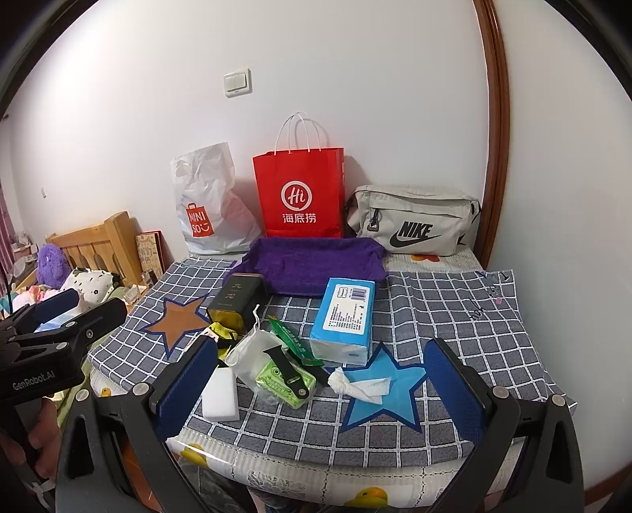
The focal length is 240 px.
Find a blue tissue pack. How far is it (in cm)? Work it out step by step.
Location: (341, 332)
Edge pixels: (316, 317), (371, 323)
Size in pixels = √((371 - 316)² + (323 - 317)²) = 55 px
Physical size ≈ 9.0 cm
Distance = focal length · physical size / size in pixels = 240 · 9.0 / 55 = 39.3 cm
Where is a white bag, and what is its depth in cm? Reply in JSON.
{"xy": [216, 221], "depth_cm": 61.1}
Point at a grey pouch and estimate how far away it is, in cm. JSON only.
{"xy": [409, 219], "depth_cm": 60.2}
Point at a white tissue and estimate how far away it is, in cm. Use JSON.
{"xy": [369, 390], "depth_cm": 31.7}
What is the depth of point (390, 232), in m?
0.624
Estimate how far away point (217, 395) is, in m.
0.292
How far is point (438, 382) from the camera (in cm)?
8.8
